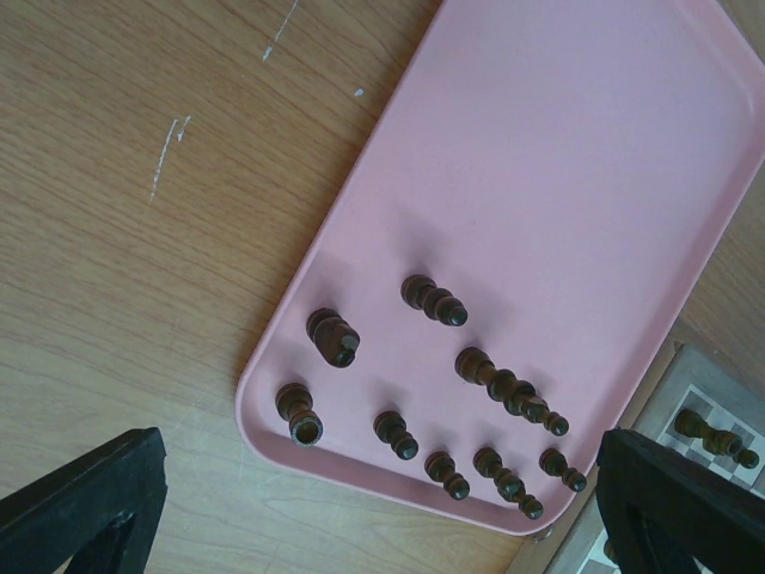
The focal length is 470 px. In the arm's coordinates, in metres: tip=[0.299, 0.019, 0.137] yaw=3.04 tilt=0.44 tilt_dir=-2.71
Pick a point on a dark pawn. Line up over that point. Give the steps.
Dark pawn: pixel (421, 292)
Where the gripper would land: (282, 320)
Gap right in the picture ≈ 0.065 m
Gap up in the picture ≈ 0.006 m
Picture right, in the arm's axes = (cos(yaw), sin(yaw)) = (cos(3.04), sin(3.04)) = (-0.995, 0.101)
Picture up, in the arm's axes = (-sin(yaw), cos(yaw)) = (-0.101, -0.995)
Move = gap right × picture right + gap up × picture up = 0.065 × (-0.995, 0.101) + 0.006 × (-0.101, -0.995) = (-0.065, 0.001) m
New position = tip + move = (0.299, 0.019) + (-0.065, 0.001) = (0.234, 0.020) m
Distance to move = √((-0.065)² + 0.001²) = 0.065 m
Lined up already (within 0.02 m)? 0.065 ≥ 0.02, so no
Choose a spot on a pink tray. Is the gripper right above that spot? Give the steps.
Pink tray: pixel (562, 158)
Where the gripper would land: (282, 320)
Gap right in the picture ≈ 0.149 m
Gap up in the picture ≈ 0.067 m
Picture right, in the arm's axes = (cos(yaw), sin(yaw)) = (cos(3.04), sin(3.04)) = (-0.995, 0.101)
Picture up, in the arm's axes = (-sin(yaw), cos(yaw)) = (-0.101, -0.995)
Move = gap right × picture right + gap up × picture up = 0.149 × (-0.995, 0.101) + 0.067 × (-0.101, -0.995) = (-0.155, -0.052) m
New position = tip + move = (0.299, 0.019) + (-0.155, -0.052) = (0.144, -0.033) m
Distance to move = √((-0.155)² + (-0.052)²) = 0.163 m
Lined up (within 0.02 m)? 0.163 ≥ 0.02, so no
